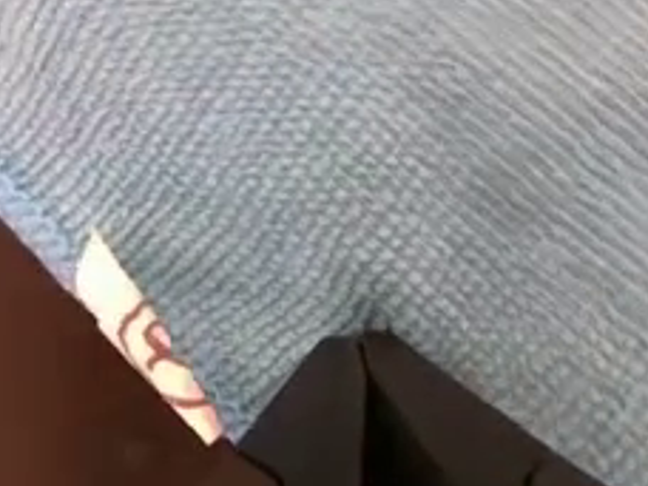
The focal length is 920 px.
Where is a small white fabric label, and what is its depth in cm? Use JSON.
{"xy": [106, 291], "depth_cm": 11.1}
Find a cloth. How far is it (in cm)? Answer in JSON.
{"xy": [561, 35], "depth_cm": 10.2}
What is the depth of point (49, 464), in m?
0.116
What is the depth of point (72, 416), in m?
0.115
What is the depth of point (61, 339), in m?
0.115
